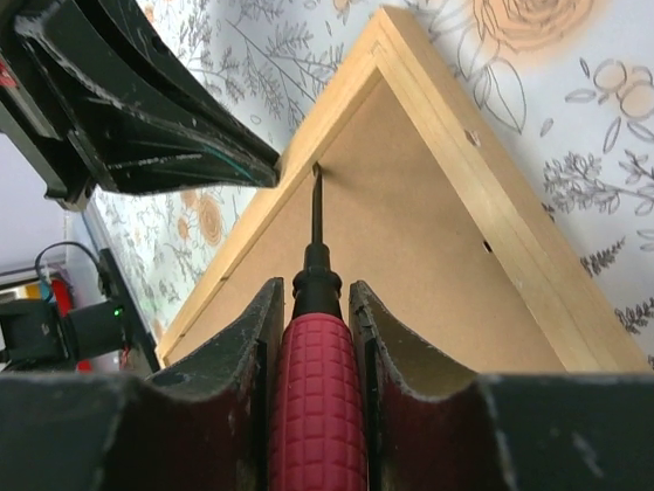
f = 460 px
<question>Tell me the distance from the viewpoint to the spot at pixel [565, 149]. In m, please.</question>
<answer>Maybe 0.140 m.</answer>
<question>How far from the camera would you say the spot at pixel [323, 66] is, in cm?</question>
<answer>Approximately 21.6 cm.</answer>
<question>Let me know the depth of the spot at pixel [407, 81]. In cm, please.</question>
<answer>I'd say 16.3 cm.</answer>
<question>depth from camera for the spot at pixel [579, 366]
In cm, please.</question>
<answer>Roughly 13.6 cm from the viewpoint.</answer>
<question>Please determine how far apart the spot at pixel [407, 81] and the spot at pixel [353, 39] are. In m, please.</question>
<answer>Just about 0.050 m.</answer>
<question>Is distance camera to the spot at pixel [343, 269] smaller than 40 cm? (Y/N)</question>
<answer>Y.</answer>
